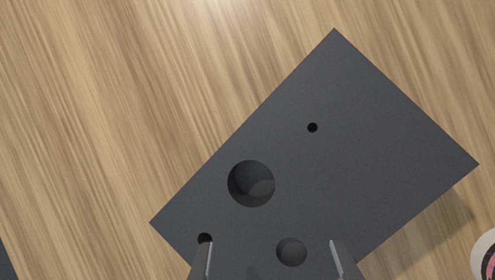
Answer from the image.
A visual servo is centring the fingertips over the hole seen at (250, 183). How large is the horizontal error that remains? Roughly 3.0 cm.
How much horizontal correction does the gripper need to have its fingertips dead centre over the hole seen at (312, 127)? Roughly 6.7 cm.
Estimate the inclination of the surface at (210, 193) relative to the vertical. Roughly 90°.
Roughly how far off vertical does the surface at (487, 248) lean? Roughly 1°.
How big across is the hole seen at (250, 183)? Roughly 3.4 cm.
